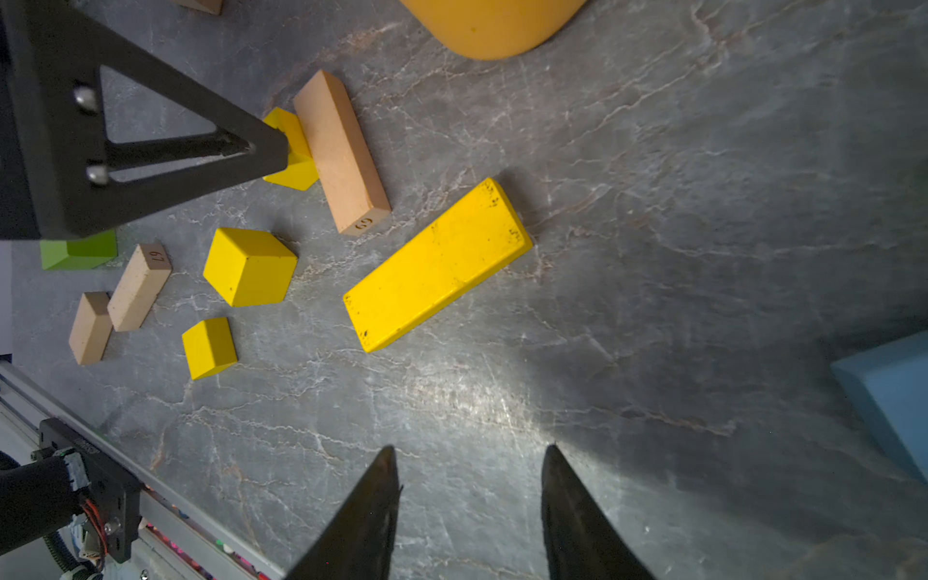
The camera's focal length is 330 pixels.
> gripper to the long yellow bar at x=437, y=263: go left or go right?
left
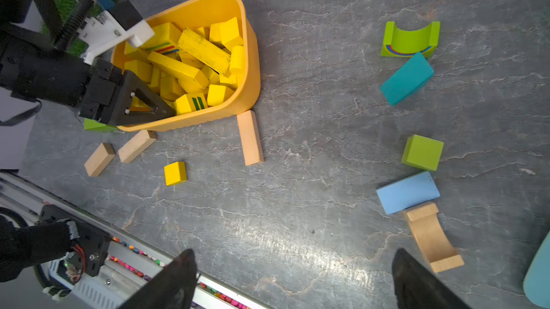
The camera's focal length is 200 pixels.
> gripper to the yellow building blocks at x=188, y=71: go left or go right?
left
